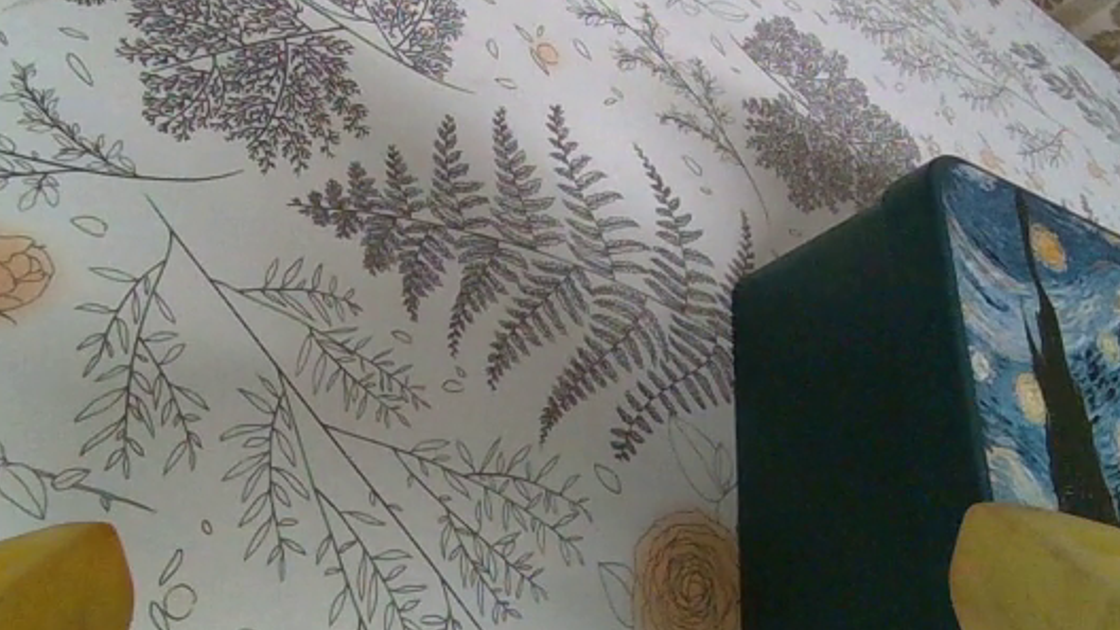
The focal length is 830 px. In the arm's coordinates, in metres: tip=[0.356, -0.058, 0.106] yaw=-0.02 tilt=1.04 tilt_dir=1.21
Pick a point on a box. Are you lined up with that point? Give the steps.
Box: pixel (970, 346)
Spot straight below the gripper: (317, 619)
Gap right in the image ~ 0.112 m
Gap up in the image ~ 0.050 m
Image right, in the arm's axes = (cos(yaw), sin(yaw)) = (cos(-0.02), sin(-0.02)) = (1.000, -0.020)
Image up, in the arm's axes = (-sin(yaw), cos(yaw)) = (0.020, 1.000)
Move = gap right * image right + gap up * image up = 0.112 * (1.000, -0.020) + 0.050 * (0.020, 1.000) = (0.113, 0.048) m
Target = tip + move = (0.356, -0.058) + (0.113, 0.048) = (0.469, -0.010) m
Distance to move = sqrt(0.113**2 + 0.048**2) = 0.123 m
Lined up (within 0.02 m)? 0.123 >= 0.02, so no
